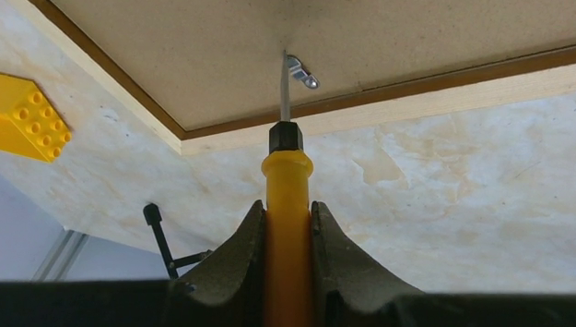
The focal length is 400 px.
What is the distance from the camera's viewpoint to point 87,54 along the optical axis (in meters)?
0.218

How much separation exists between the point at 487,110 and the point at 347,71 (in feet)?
0.238

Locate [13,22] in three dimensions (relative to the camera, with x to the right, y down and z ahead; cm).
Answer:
(-17.0, -8.7, 24.5)

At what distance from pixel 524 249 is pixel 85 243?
2.106 feet

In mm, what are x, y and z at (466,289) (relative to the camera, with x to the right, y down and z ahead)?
(172, 121, 380)

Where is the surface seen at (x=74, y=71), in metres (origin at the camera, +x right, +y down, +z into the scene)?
(-0.145, -0.062, 0.269)

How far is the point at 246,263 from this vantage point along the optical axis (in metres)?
0.093

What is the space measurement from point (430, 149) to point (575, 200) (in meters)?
0.091

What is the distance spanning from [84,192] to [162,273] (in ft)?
0.776

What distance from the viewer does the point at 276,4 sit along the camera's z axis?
166 mm

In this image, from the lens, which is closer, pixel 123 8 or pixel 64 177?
pixel 123 8

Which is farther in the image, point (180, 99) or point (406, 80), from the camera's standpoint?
point (180, 99)

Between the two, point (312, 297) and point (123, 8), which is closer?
point (312, 297)

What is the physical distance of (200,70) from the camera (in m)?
0.215

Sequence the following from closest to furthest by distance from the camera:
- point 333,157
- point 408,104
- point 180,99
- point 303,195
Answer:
point 303,195, point 408,104, point 180,99, point 333,157

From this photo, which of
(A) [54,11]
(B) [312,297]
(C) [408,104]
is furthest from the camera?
(A) [54,11]

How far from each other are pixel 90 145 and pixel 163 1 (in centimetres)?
21.8

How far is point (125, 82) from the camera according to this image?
0.770ft

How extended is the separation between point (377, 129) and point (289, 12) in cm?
9.1

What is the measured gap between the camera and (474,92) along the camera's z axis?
0.162m

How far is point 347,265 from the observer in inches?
3.61

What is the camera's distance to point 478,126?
0.203 metres

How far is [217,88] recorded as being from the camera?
0.222m
